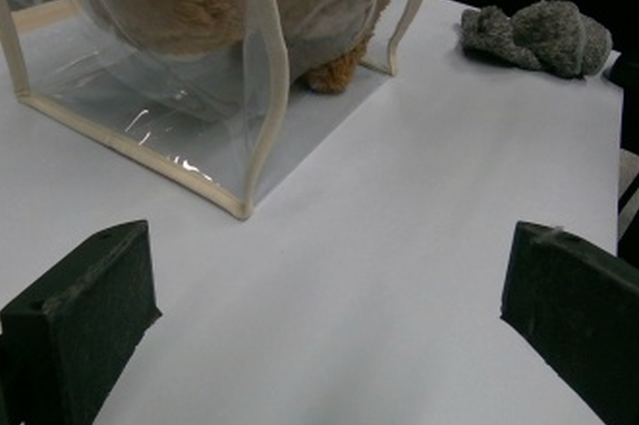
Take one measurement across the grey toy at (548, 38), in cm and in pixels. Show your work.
Real span ≈ 15.5 cm
Edges: (462, 38), (611, 38)
Apparent span = 611 - 462 = 149 px
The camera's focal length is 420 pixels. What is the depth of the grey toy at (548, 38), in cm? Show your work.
Depth = focal length × real span / apparent span = 420 × 15.5 / 149 = 43.7 cm
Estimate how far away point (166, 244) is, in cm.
24.2
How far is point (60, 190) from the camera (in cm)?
26.0
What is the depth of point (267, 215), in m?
0.268
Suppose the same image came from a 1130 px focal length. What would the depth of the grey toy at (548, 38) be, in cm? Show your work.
Depth = focal length × real span / apparent span = 1130 × 15.5 / 149 = 117.6 cm
